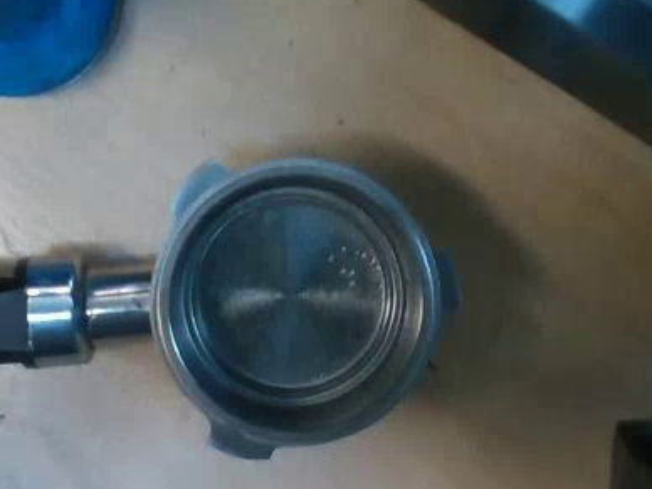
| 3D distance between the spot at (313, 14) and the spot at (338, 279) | 6.5 cm |
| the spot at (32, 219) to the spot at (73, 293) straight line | 3.1 cm |
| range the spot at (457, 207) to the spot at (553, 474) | 7.0 cm |
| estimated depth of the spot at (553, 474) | 25.4 cm |
